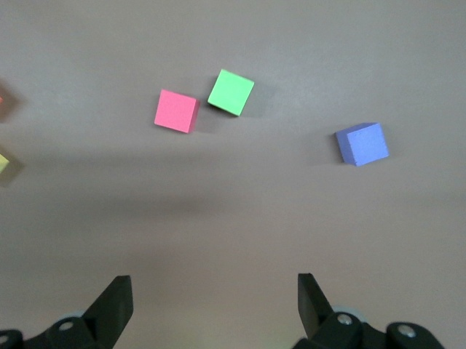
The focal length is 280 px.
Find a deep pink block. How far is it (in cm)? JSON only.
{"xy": [177, 109], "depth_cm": 47.3}
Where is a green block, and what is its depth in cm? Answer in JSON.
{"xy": [228, 96], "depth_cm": 47.0}
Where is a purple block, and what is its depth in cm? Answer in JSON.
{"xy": [361, 142], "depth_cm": 48.3}
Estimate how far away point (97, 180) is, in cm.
55.9
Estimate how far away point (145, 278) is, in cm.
60.0
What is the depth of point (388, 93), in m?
0.52
